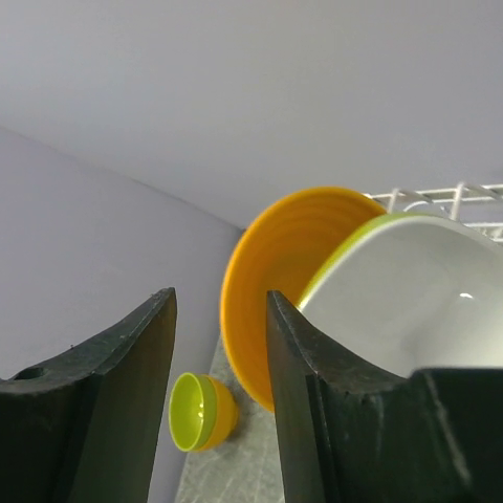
The gap from the gripper tips to the orange bowl at x=296, y=235 is around 3.6 inches.
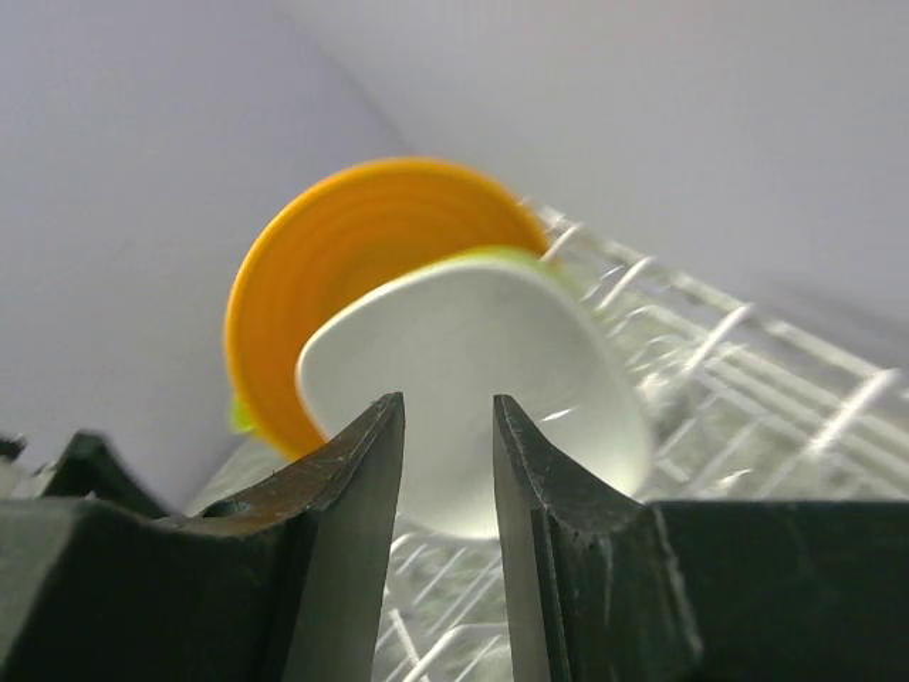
The gap from the gripper tips to the orange bowl at x=384, y=219 is around 3.3 inches.
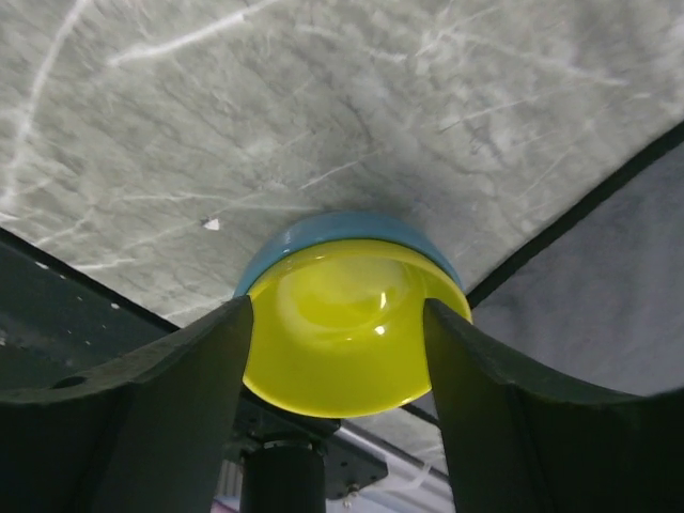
The gap from the gripper tips to the yellow-green bowl at x=338, y=352 is around 4.4 inches.
